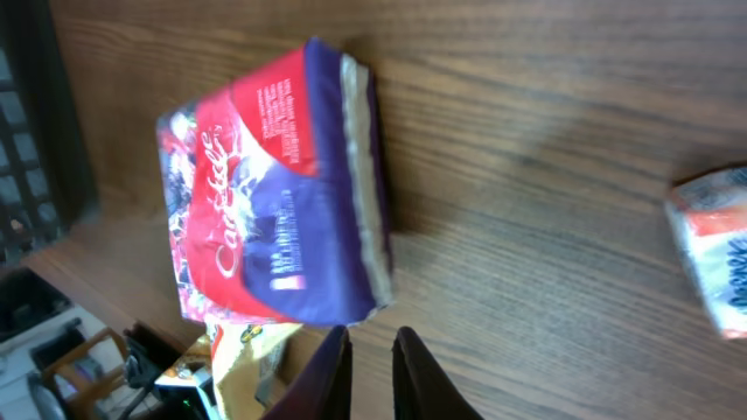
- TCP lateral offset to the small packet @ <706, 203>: right: 0.123 m
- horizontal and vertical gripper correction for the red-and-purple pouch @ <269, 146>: left: 0.046 m / up: 0.026 m
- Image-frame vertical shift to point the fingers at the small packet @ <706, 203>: up
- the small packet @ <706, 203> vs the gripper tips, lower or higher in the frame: higher
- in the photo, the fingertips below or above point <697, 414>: above
